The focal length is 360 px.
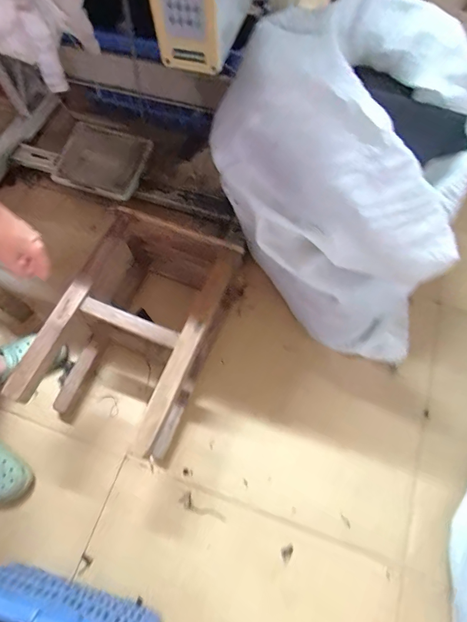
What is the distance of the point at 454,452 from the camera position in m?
0.805

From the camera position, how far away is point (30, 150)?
1.054m

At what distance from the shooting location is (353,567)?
0.698 m

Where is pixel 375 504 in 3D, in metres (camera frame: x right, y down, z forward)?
(0.291, 0.396, 0.744)

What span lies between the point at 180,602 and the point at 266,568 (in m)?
0.169

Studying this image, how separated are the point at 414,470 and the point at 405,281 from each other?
1.434 feet

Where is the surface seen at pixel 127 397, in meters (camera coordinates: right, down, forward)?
(-0.240, 0.197, 0.811)

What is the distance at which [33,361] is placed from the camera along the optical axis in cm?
63.2

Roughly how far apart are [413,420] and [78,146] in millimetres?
1109

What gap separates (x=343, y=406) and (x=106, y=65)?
3.422 ft

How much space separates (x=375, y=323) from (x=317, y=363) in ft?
0.517

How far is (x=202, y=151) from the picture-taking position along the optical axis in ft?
3.593

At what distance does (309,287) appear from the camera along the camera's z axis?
0.692m

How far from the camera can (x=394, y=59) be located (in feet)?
1.978

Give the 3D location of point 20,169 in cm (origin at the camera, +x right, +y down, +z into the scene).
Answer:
(-62.6, -41.7, 104.7)

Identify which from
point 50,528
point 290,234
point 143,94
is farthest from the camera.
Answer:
point 143,94

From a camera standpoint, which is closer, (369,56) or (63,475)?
(369,56)

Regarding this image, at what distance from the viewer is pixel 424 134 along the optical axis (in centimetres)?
62.4

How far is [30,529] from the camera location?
0.721m

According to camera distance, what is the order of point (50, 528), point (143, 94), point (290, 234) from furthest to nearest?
point (143, 94) → point (50, 528) → point (290, 234)

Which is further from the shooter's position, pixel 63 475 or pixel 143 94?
pixel 143 94

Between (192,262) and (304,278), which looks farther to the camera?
(192,262)

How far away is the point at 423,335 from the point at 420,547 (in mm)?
488
